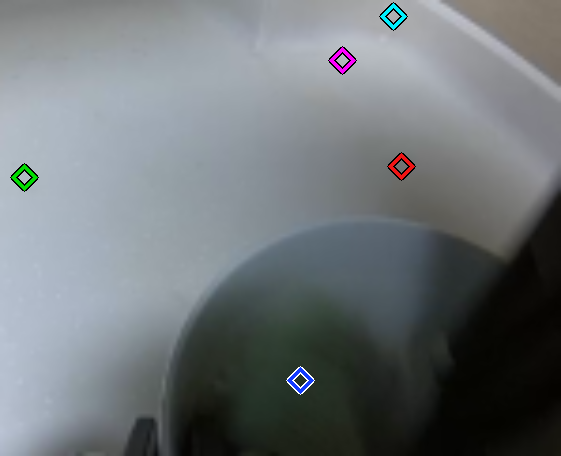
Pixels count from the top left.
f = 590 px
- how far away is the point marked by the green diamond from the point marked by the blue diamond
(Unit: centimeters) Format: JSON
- {"value_cm": 16.9}
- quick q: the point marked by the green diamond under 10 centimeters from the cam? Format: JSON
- {"value": false}
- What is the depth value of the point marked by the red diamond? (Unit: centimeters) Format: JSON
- {"value_cm": 34.1}
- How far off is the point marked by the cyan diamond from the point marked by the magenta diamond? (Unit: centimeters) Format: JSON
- {"value_cm": 9.6}
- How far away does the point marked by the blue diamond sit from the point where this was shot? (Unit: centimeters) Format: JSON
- {"value_cm": 18.1}
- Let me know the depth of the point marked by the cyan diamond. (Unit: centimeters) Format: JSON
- {"value_cm": 48.5}
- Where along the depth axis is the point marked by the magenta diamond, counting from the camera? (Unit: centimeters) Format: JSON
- {"value_cm": 43.2}
